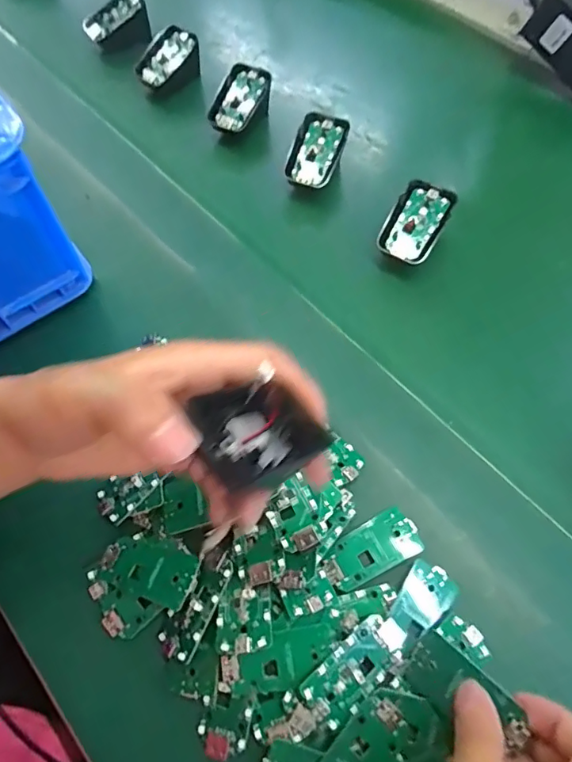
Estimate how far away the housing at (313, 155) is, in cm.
45.5
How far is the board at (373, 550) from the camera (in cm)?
31.7
